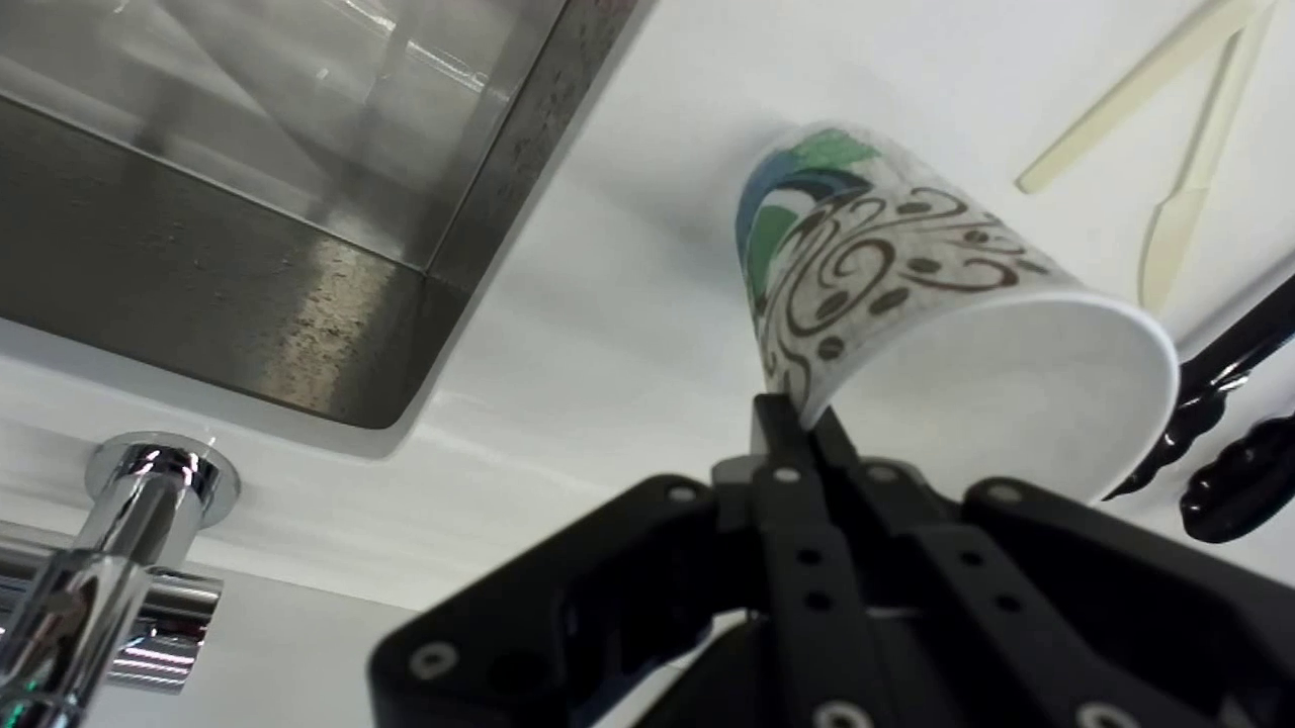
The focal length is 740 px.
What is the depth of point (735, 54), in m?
0.232
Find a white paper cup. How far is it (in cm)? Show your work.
Location: (1000, 392)
Endpoints: (739, 209), (1128, 472)
Apparent size = √((1128 - 739)² + (472 - 209)²) = 470 px
True size ≈ 12.6 cm
Distance from the camera = focal length · true size / apparent size = 740 · 12.6 / 470 = 19.8 cm
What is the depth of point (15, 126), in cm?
36.2
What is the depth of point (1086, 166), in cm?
27.3
